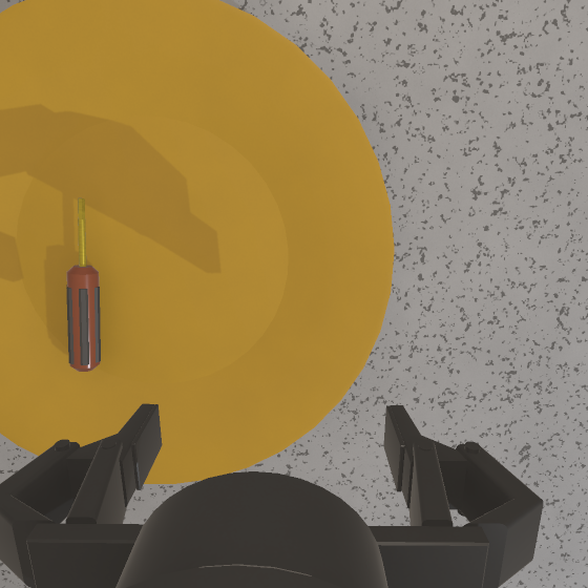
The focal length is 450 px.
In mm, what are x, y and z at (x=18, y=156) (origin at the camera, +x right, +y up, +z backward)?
(-133, 66, -219)

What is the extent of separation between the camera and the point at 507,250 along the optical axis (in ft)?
0.797

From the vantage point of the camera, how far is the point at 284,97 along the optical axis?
0.686 ft

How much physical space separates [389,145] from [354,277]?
0.227 ft

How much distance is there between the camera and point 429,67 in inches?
8.73

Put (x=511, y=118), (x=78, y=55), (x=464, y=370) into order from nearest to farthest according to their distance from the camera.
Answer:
(x=78, y=55) → (x=511, y=118) → (x=464, y=370)

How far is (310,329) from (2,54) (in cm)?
18.9

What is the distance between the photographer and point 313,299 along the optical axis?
0.237m

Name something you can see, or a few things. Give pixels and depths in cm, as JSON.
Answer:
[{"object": "plate", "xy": [182, 230], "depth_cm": 23.2}, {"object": "screwdriver", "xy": [83, 306], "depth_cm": 22.3}]

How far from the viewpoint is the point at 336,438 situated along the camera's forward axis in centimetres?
26.5

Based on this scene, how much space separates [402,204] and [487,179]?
4.5cm

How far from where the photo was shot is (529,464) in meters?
0.272

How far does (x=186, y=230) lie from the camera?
0.232 meters

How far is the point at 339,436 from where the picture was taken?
0.265 metres

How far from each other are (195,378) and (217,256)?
6.9 cm

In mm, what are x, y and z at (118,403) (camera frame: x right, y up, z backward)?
(-96, -60, -248)

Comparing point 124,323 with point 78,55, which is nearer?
point 78,55

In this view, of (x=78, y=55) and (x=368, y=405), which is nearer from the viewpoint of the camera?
(x=78, y=55)
